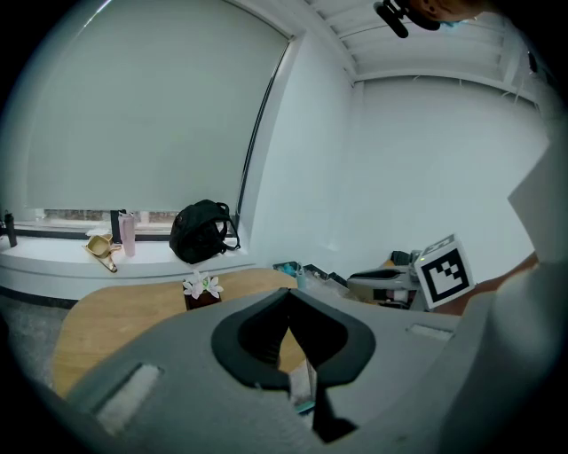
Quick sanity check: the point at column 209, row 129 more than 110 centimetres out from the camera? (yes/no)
No
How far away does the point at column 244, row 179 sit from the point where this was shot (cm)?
The point at column 244, row 179 appears at a camera distance of 103.0 centimetres.
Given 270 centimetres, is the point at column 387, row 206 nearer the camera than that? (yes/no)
Yes
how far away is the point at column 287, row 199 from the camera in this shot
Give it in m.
In camera coordinates, the point at column 287, row 199 has a depth of 1.074 metres.
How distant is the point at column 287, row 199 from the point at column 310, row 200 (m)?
The real-world distance between the point at column 310, row 200 and the point at column 287, row 199 is approximately 0.299 metres.
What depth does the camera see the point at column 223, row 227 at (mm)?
Relative to the camera, the point at column 223, row 227 sits at a depth of 993 millimetres.
